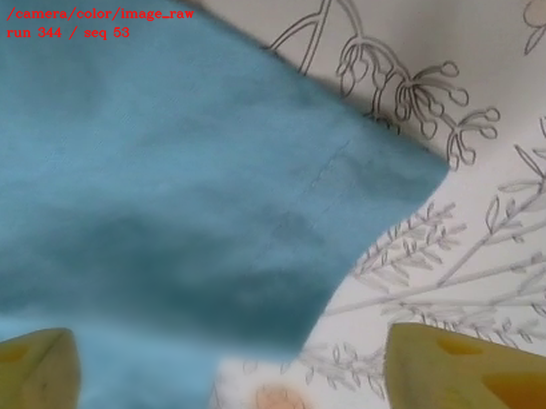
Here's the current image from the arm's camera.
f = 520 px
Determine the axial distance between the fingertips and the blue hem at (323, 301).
3.7 cm

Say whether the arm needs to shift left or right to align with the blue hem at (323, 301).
right

